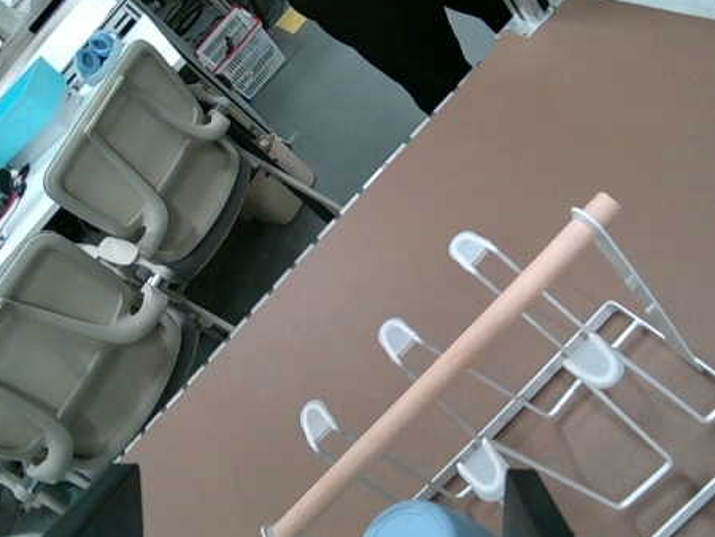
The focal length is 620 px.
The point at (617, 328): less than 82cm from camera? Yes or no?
yes
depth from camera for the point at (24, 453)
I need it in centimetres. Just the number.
118.4
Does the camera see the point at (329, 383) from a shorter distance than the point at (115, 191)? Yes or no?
yes
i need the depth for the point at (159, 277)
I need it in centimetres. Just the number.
135.9
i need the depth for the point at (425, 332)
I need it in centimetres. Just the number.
54.4
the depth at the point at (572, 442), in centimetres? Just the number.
41.0
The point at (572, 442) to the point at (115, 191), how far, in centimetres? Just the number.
124.1
